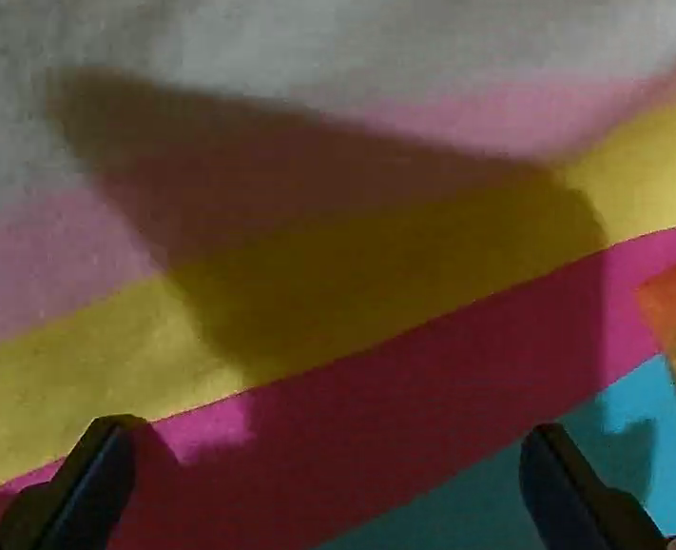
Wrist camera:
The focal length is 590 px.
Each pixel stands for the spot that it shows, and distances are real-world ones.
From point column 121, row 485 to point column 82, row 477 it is 0.021 meters.
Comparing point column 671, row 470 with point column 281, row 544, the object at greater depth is point column 671, row 470.
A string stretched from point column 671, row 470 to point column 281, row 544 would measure 0.120 meters.
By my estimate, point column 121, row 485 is 0.112 meters from the camera.
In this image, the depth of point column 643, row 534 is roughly 0.075 meters.
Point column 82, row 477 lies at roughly 0.092 meters from the camera.
